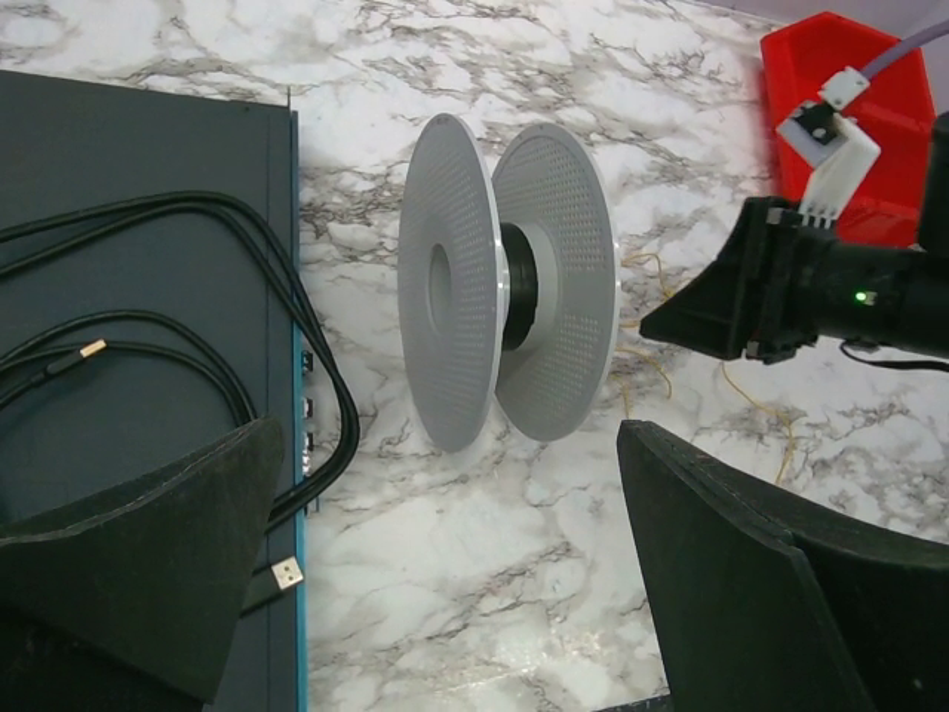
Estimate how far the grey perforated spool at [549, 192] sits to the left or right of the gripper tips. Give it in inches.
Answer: right 1.9 in
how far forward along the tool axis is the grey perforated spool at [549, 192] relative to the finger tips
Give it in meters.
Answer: 0.216 m
